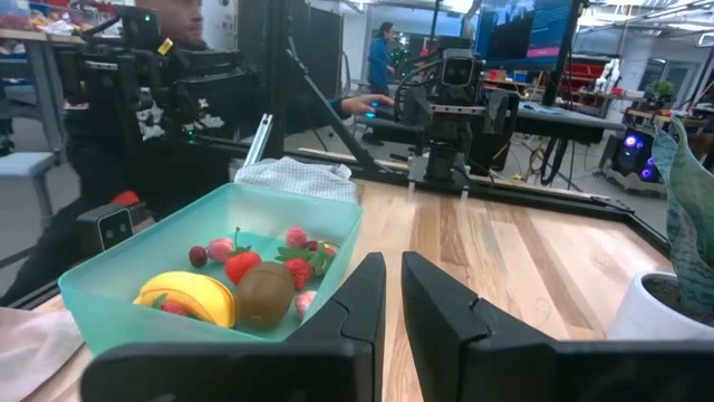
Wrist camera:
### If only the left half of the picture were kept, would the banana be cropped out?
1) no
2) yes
1) no

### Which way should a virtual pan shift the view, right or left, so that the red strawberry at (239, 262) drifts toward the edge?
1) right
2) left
1) right

